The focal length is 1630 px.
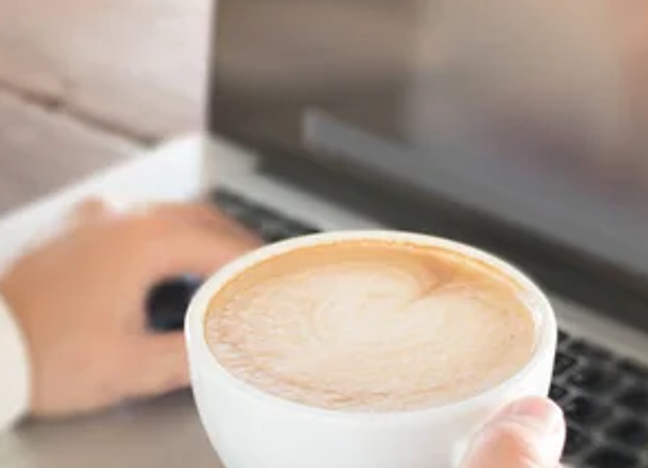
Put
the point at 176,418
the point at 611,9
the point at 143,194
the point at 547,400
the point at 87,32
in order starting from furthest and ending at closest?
1. the point at 87,32
2. the point at 143,194
3. the point at 611,9
4. the point at 176,418
5. the point at 547,400

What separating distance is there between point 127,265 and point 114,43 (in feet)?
1.15

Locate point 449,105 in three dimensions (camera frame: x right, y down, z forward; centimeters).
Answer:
(5, -5, 62)

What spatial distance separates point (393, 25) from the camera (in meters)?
0.63

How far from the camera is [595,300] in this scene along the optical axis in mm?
395

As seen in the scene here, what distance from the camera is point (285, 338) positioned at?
31 centimetres

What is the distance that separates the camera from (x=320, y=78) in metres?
0.66

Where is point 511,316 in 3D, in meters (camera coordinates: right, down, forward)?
(0.04, 0.02, 0.32)

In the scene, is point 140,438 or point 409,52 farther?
point 409,52

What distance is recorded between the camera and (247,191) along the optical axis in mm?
581

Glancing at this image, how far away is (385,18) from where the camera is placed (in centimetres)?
63

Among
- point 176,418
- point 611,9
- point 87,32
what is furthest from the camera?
point 87,32

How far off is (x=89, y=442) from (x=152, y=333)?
0.06 metres

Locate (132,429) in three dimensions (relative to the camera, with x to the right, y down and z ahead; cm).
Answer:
(-6, 6, 52)

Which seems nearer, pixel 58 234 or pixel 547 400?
pixel 547 400

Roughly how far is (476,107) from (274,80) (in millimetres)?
103

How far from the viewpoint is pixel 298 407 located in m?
0.28

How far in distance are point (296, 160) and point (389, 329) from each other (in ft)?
1.04

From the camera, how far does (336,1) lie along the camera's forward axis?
25.5 inches

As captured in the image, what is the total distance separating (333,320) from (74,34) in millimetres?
579

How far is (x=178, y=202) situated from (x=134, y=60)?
0.30 m

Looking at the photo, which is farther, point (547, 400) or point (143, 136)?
point (143, 136)

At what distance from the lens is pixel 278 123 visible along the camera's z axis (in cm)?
67
